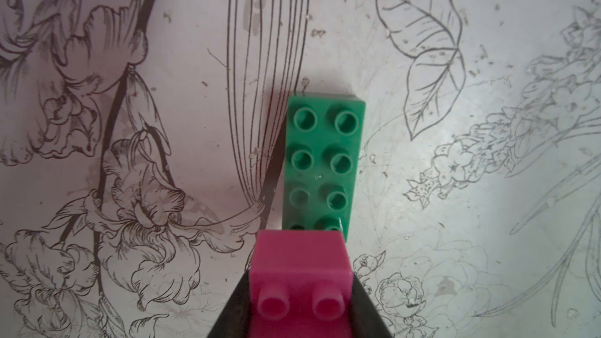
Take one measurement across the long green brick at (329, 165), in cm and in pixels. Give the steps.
Physical size ≈ 3.0 cm
Edges: (285, 159), (357, 169)
Size in pixels = √((357 − 285)² + (169 − 159)²) = 73 px
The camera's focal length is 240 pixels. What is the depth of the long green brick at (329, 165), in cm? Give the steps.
Distance from the camera = focal length × physical size ÷ size in pixels = 240 × 3.0 ÷ 73 = 9.9 cm
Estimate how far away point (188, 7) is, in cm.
10.7
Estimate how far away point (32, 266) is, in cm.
15.6
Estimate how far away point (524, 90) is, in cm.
10.8
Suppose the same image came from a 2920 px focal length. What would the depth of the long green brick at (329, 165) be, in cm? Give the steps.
Distance from the camera = focal length × physical size ÷ size in pixels = 2920 × 3.0 ÷ 73 = 120.0 cm
